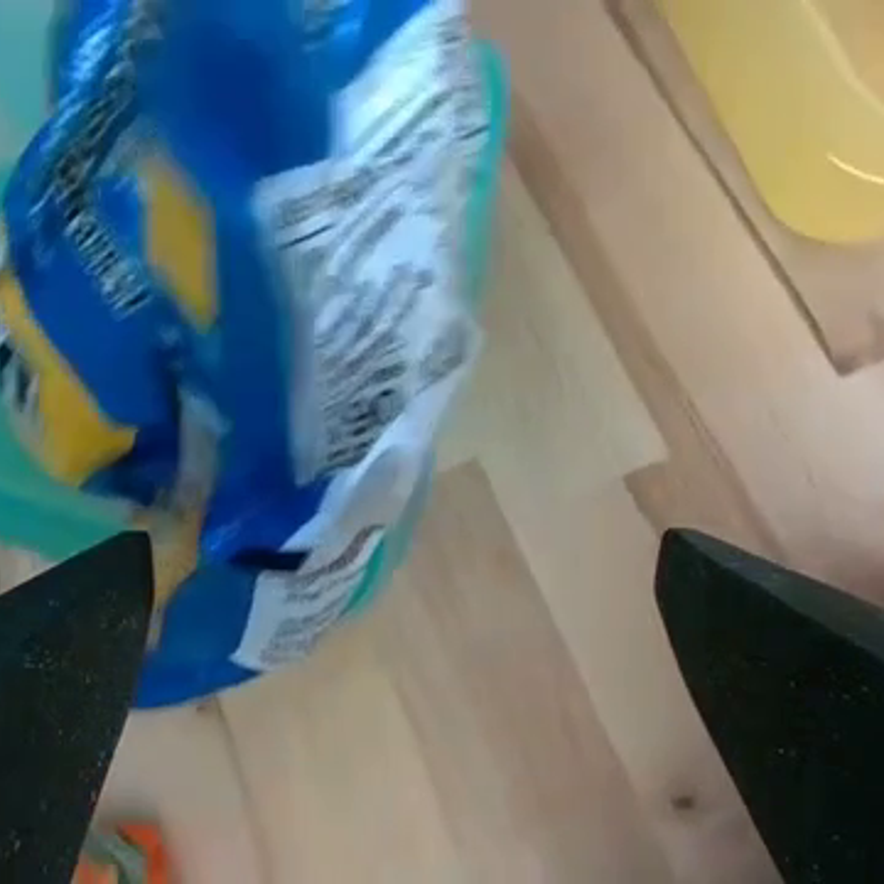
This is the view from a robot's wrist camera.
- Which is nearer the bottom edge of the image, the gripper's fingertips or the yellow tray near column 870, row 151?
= the gripper's fingertips
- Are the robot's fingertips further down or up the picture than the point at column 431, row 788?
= up
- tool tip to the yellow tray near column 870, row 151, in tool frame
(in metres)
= 0.088 right / 0.054 up / 0.063 forward
